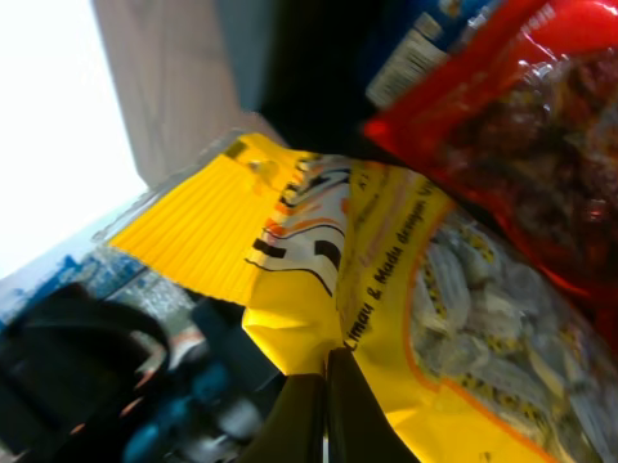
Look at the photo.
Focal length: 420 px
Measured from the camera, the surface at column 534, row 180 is 6 inches away.
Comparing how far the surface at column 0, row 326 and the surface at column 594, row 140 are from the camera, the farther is the surface at column 0, row 326.
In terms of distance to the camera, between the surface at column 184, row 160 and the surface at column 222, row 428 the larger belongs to the surface at column 184, row 160.
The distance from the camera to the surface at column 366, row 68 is 7 inches.
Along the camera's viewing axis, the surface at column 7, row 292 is 37 inches out.
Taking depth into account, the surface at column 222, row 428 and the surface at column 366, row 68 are 7 inches apart.
